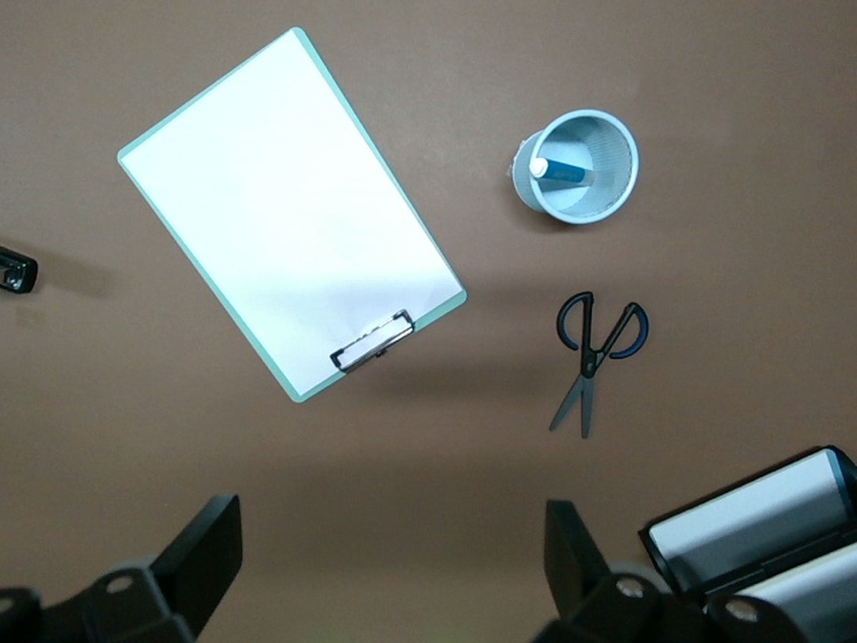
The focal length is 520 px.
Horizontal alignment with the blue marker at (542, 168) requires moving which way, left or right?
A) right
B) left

A)

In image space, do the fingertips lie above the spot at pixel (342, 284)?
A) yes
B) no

B)

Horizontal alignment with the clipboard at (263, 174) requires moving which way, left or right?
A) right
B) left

B)

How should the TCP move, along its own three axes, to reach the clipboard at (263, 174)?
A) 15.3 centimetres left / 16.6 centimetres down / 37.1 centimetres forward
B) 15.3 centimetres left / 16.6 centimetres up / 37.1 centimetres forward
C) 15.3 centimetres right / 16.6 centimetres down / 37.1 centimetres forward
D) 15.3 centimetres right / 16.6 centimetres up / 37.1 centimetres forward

B)

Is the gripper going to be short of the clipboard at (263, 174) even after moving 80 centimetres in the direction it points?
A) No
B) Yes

A)

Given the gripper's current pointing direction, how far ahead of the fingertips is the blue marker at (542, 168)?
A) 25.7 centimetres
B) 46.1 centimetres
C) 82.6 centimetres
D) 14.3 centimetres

A)

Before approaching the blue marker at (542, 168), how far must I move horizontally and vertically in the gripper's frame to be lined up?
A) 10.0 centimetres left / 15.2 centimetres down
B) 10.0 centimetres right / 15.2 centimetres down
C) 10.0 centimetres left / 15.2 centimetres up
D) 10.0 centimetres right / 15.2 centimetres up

D)

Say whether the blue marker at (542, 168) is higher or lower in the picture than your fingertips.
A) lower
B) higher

B)

